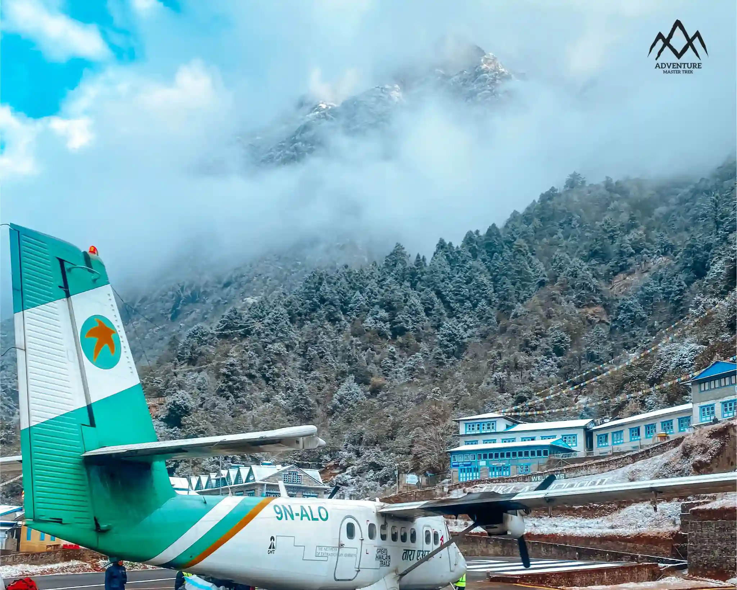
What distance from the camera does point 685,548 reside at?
108ft

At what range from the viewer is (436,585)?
18.1m

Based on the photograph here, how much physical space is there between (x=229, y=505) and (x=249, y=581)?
1636 mm

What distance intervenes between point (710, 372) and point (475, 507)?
53153 mm

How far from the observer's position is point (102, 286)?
37.8ft

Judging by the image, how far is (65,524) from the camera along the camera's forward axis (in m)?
10.2

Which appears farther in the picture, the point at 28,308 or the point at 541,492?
the point at 541,492

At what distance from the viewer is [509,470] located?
2778 inches

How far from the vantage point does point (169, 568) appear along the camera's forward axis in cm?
1223

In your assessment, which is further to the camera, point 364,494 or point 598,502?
point 364,494

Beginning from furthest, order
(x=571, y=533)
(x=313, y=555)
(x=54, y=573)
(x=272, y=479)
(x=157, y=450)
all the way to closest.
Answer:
(x=272, y=479), (x=571, y=533), (x=54, y=573), (x=313, y=555), (x=157, y=450)

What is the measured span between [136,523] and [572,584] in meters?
17.5

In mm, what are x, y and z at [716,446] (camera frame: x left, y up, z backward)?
(-23206, -10073, -46125)

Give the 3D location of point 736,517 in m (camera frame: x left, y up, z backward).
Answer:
(-12.64, -7.63, -23.77)

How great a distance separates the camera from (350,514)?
15672 millimetres

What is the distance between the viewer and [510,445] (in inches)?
2859

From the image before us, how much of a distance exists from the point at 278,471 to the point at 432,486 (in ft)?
55.8

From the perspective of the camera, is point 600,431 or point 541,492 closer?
point 541,492

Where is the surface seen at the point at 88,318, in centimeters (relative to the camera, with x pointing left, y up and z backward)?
(452, -39, -1115)

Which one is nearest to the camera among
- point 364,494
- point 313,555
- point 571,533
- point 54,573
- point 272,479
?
point 313,555

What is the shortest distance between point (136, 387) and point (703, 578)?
2138 centimetres

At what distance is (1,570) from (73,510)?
2195 cm

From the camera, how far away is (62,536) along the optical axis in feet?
33.1
